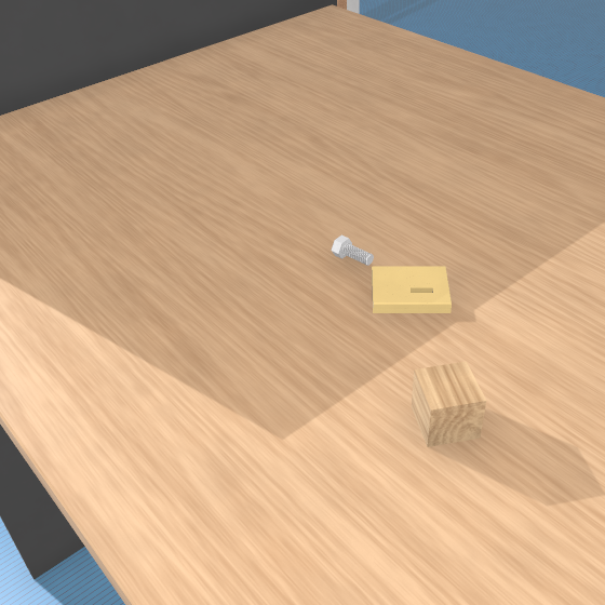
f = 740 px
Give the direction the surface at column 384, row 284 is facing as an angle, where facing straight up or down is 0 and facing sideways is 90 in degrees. approximately 0°
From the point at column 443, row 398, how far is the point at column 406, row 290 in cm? approximately 16.0 cm
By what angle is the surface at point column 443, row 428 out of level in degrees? approximately 90°
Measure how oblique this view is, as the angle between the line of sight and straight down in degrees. approximately 50°
